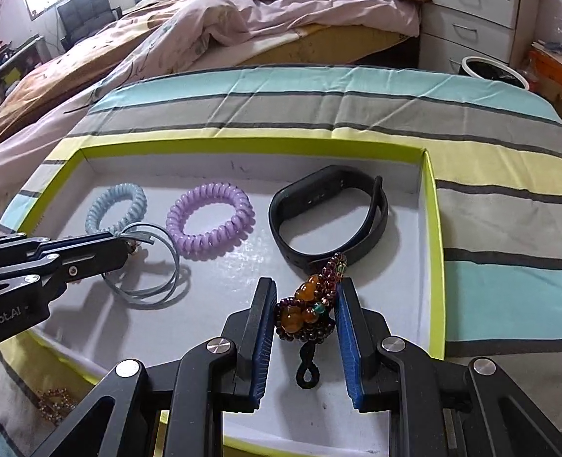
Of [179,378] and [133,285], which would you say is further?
[133,285]

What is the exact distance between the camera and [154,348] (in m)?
0.14

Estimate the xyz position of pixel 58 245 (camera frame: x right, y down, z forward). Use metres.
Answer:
(-0.127, 0.012, 0.137)

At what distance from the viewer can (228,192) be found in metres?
0.19

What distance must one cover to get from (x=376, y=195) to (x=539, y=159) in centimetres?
15.2

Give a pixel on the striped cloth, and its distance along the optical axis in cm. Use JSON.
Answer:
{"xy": [526, 226], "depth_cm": 13.8}

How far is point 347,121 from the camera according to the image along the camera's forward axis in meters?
0.22

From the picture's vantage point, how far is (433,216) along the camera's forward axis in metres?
0.12

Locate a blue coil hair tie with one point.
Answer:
(116, 209)

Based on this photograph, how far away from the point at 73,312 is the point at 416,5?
126.1cm

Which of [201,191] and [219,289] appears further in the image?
[201,191]

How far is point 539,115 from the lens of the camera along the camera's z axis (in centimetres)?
19.2

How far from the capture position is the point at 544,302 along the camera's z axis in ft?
0.36

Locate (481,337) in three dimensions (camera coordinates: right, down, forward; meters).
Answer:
(0.092, 0.053, 0.112)

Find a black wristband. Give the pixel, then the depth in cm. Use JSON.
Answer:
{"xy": [329, 216], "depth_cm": 16.9}

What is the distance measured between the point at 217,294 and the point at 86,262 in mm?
75

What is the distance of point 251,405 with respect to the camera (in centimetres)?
6.7

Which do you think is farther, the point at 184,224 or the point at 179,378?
the point at 184,224

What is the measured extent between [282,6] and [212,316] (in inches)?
35.75

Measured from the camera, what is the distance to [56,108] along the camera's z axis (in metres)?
0.53

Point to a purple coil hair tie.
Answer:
[210,220]
